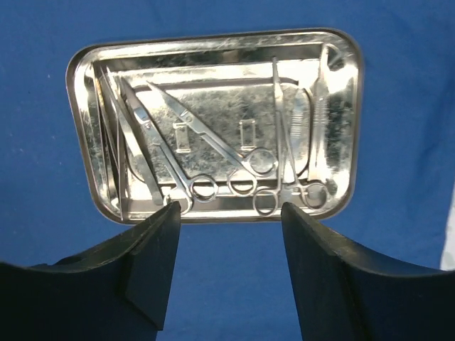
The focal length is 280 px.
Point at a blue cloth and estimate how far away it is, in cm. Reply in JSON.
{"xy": [231, 293], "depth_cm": 30.0}
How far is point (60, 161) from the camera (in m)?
0.27
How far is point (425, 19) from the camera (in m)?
0.22
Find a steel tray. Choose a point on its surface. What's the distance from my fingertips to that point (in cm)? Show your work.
Where the fingertips would meet: pixel (230, 208), depth ≈ 14.9 cm
Steel tray: pixel (218, 76), depth ≈ 23.5 cm
Forward = object depth - fingertip depth = 23.5 - 14.9 = 8.6 cm
Right of the fingertips ≈ -1.1 cm
Down from the fingertips ≈ -10.1 cm
Distance = √(forward² + right² + down²) = √(8.6² + (-1.1)² + (-10.1)²) = 13.3 cm
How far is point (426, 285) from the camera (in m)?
0.04
